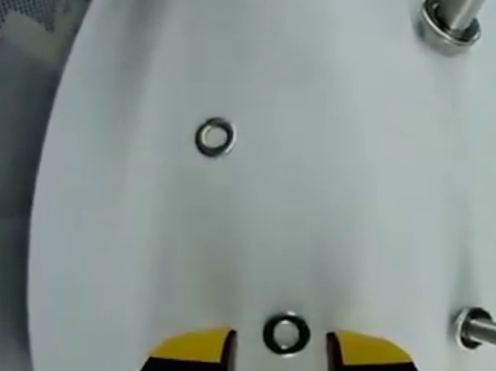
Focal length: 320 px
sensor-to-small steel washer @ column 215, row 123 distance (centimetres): 14.9
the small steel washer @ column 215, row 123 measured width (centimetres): 1.9
